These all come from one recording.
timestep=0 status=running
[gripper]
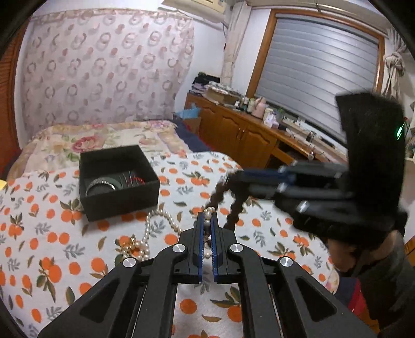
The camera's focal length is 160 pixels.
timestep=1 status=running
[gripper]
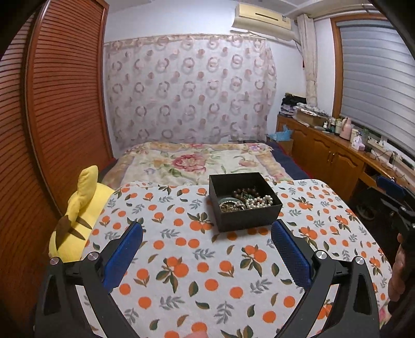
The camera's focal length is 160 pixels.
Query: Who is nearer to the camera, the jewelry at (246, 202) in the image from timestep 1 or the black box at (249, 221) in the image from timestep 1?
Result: black box
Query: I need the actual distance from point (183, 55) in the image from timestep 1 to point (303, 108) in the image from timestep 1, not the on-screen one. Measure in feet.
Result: 5.3
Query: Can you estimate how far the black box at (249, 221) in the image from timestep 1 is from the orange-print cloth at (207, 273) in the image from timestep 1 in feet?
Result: 0.4
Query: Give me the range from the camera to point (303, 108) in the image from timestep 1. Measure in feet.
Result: 5.0
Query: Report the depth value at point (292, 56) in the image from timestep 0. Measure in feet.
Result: 4.1
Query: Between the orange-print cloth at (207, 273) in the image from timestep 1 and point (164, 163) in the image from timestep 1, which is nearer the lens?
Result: orange-print cloth at (207, 273) in the image from timestep 1
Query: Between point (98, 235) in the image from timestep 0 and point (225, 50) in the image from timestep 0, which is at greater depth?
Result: point (225, 50) in the image from timestep 0
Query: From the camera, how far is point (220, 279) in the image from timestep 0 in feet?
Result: 0.2
